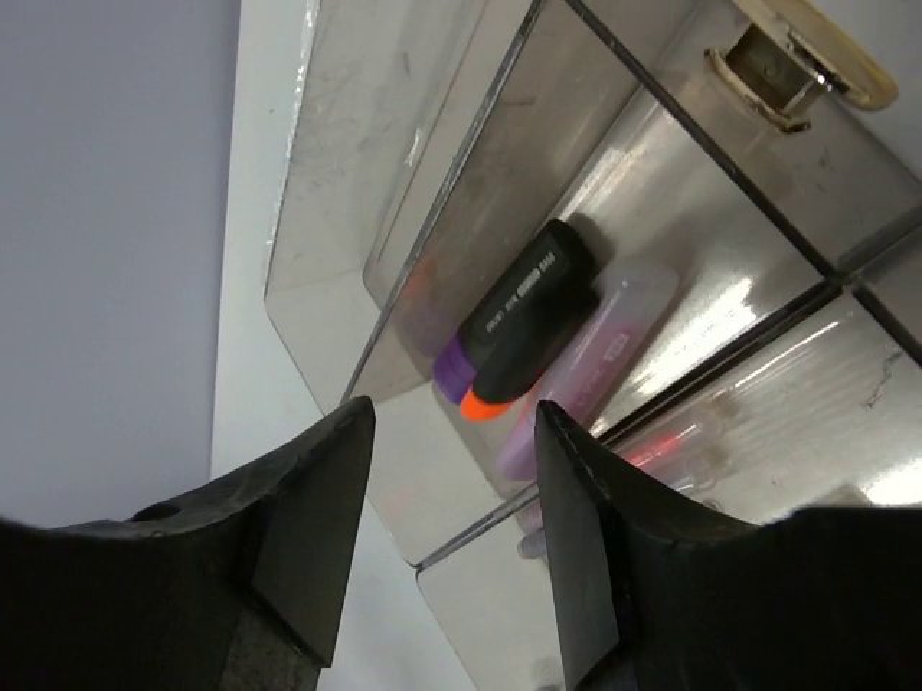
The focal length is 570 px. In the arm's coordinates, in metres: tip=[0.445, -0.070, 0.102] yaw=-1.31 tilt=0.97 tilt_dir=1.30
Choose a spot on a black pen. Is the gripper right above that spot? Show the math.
Black pen: at (527, 310)
Going straight down, the gripper lands at: (620, 342)
Error right in the image ≈ -0.031 m
Error up in the image ≈ 0.004 m
Image right, in the arm's axes = (cos(yaw), sin(yaw)) = (cos(-1.31), sin(-1.31)) = (0.258, -0.966)
Image up, in the arm's axes = (-sin(yaw), cos(yaw)) = (0.966, 0.258)
Move = error right * image right + error up * image up = -0.031 * (0.258, -0.966) + 0.004 * (0.966, 0.258) = (-0.004, 0.031) m
Goal = tip + move = (0.445, -0.070) + (-0.004, 0.031) = (0.441, -0.039) m
Length of the move = sqrt((-0.004)^2 + 0.031^2) = 0.031 m
Lined up (within 0.02 m)? 0.031 >= 0.02, so no
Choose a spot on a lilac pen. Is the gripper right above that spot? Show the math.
Lilac pen: at (611, 346)
Going straight down, the gripper lands at: (620, 342)
Error right in the image ≈ -0.003 m
Error up in the image ≈ -0.002 m
Image right, in the arm's axes = (cos(yaw), sin(yaw)) = (cos(-1.31), sin(-1.31)) = (0.258, -0.966)
Image up, in the arm's axes = (-sin(yaw), cos(yaw)) = (0.966, 0.258)
Move = error right * image right + error up * image up = -0.003 * (0.258, -0.966) + (-0.002) * (0.966, 0.258) = (-0.003, 0.002) m
Goal = tip + move = (0.445, -0.070) + (-0.003, 0.002) = (0.442, -0.068) m
Length of the move = sqrt((-0.003)^2 + 0.002^2) = 0.004 m
Lined up (within 0.02 m)? 0.004 < 0.02, so yes
